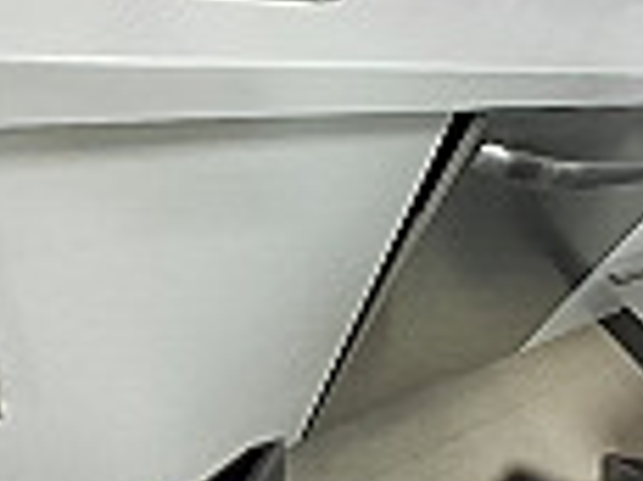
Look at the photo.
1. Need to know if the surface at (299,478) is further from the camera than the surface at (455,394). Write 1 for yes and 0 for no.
0
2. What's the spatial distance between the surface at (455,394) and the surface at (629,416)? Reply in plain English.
Approximately 0.511 meters.
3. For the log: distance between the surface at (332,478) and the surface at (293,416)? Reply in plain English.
It's about 0.249 meters.
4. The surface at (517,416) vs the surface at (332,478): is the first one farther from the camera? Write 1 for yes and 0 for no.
1
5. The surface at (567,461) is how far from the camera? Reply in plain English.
1.191 meters.
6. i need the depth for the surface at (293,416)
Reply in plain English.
Roughly 0.885 meters from the viewpoint.
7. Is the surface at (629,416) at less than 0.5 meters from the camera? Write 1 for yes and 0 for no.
0
